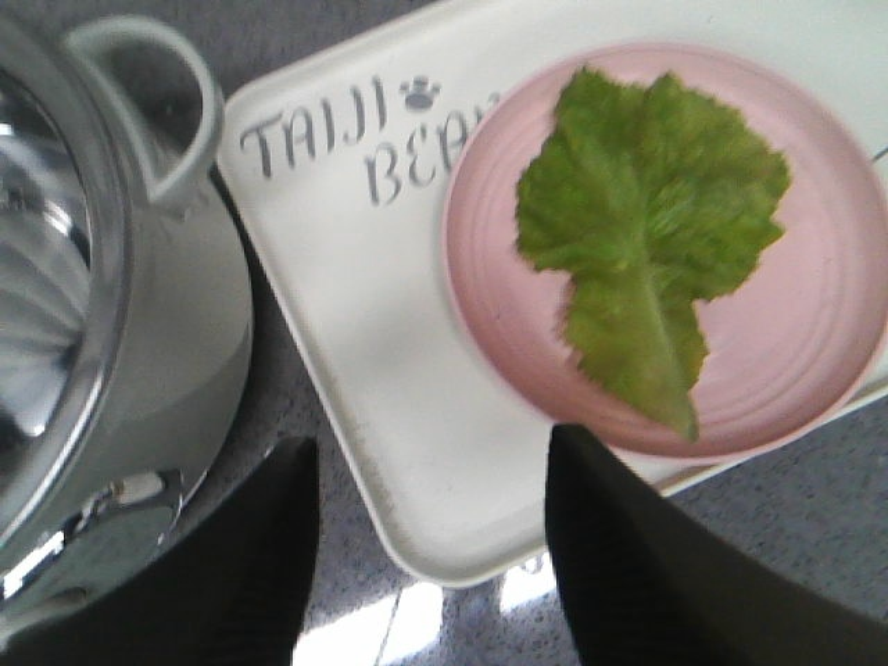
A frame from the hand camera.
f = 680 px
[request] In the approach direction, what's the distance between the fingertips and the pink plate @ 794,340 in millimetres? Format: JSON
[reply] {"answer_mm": 185}
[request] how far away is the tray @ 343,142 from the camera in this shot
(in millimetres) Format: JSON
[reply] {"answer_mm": 351}
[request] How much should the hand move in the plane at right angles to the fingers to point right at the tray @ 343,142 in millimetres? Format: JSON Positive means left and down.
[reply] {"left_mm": 40, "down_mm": -19}
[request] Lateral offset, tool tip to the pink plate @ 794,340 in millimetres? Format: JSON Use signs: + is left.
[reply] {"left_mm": -170}
